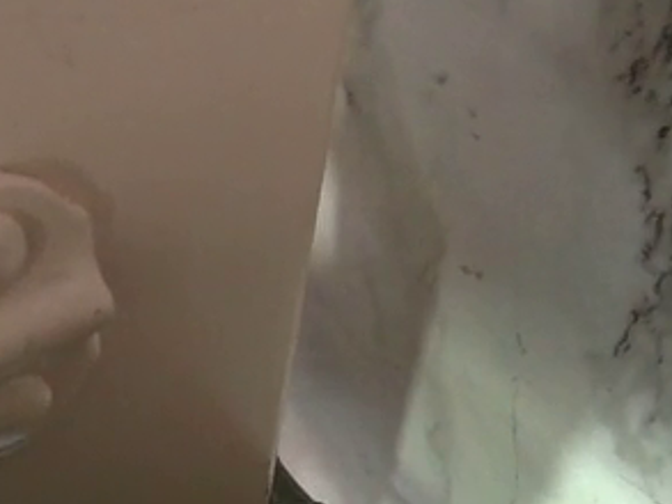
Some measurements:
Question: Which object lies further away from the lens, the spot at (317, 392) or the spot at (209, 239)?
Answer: spot at (317, 392)

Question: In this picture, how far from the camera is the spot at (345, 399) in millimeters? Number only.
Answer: 206

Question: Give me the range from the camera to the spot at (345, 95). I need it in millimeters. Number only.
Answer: 147

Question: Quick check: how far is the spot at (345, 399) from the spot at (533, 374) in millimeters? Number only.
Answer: 70

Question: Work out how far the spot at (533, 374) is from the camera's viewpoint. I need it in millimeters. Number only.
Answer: 143

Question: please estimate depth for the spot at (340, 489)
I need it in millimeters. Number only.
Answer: 236

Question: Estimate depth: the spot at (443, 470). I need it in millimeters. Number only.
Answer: 183

